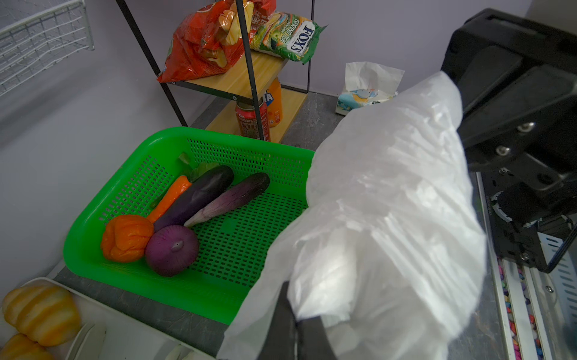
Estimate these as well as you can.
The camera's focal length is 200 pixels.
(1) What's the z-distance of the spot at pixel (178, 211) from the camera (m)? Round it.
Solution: Maybe 0.36 m.
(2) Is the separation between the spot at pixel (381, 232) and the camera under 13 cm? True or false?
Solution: true
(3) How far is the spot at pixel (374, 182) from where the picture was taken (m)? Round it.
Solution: It's roughly 0.07 m from the lens.
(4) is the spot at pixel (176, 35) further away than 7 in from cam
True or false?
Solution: true
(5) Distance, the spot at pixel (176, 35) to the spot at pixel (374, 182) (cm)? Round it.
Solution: About 37 cm apart.
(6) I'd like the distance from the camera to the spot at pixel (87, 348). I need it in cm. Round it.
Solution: It's roughly 28 cm from the lens.
